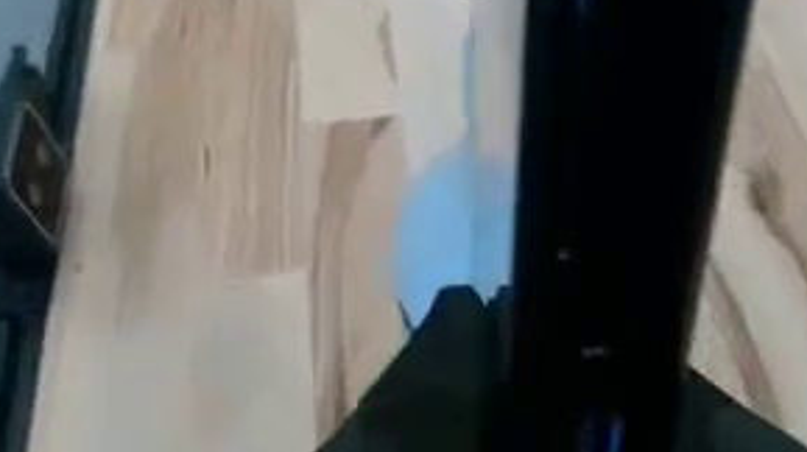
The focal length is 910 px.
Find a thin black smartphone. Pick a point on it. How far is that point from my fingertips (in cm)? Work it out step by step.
Where the fingertips would meet: pixel (530, 327), depth ≈ 10.9 cm
Thin black smartphone: pixel (629, 90), depth ≈ 5.3 cm
Forward = object depth − fingertip depth = 5.3 − 10.9 = -5.6 cm
Right of the fingertips ≈ 0.0 cm
Down from the fingertips ≈ -2.3 cm
Straight-line distance = √(forward² + right² + down²) = √((-5.6)² + 0.0² + (-2.3)²) = 6.1 cm
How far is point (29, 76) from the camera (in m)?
0.36
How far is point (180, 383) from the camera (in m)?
0.32
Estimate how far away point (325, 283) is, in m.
0.34
